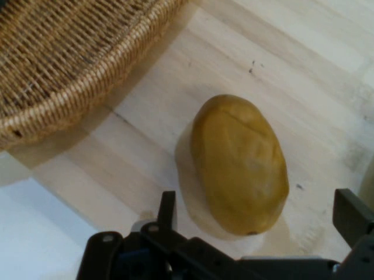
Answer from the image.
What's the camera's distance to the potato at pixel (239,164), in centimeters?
About 20.1 cm

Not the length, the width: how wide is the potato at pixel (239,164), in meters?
About 0.053 m

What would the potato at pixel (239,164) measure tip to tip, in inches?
About 3.5 in

